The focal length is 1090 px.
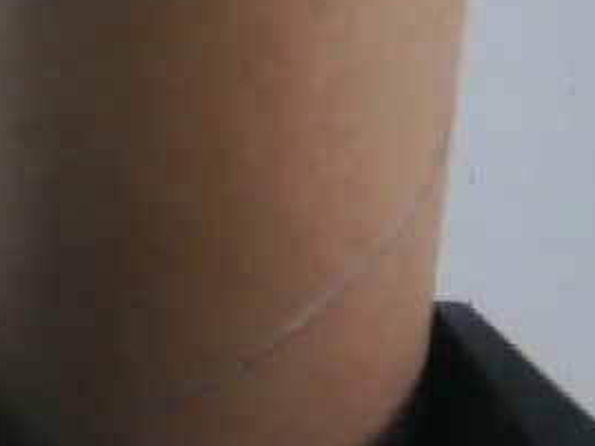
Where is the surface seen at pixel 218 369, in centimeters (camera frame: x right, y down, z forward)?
(-0.7, 1.3, 9.8)

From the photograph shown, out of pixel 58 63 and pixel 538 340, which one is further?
pixel 538 340

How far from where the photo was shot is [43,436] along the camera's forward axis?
103 millimetres

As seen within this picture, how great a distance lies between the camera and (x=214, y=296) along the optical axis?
0.10 metres

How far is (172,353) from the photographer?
0.317 feet

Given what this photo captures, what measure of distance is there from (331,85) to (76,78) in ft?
0.07

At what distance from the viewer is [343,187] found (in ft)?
0.31

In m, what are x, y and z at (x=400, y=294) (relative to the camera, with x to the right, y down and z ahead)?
(0.009, 0.006, 0.104)

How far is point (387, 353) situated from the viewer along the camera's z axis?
0.346 feet

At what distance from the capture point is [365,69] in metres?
0.09

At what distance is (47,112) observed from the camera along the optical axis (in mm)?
89

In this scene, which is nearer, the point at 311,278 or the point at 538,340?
the point at 311,278

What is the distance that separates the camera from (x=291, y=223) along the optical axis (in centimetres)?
9.4

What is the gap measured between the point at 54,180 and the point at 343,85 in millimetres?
26

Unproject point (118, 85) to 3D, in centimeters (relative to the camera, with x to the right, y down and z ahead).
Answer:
(-1.4, -1.1, 8.7)

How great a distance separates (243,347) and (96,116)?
24 millimetres

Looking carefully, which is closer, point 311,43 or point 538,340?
point 311,43

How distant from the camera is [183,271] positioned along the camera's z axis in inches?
3.67

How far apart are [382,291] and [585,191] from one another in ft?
1.14

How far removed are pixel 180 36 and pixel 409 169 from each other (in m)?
0.03

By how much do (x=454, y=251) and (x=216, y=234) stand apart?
37.0 cm
